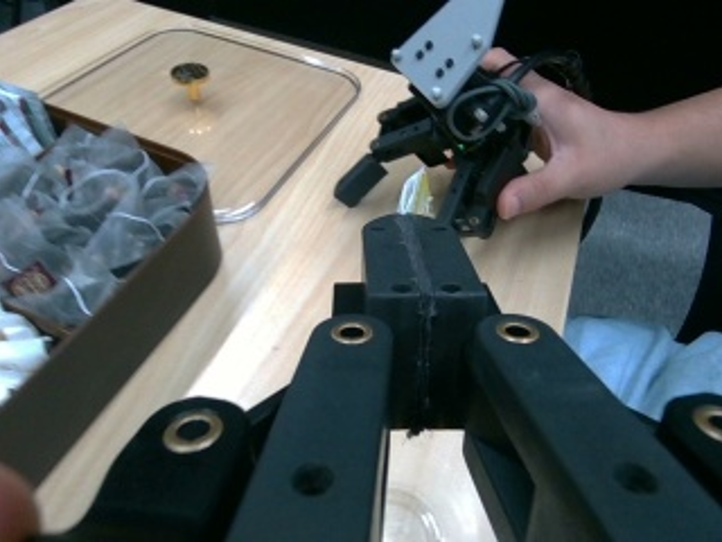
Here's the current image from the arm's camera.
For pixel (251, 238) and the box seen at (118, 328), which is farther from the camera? Pixel (251, 238).
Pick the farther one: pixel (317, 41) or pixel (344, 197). Pixel (317, 41).
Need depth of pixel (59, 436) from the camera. 23.6cm.
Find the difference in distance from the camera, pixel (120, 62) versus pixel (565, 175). 18.2cm.
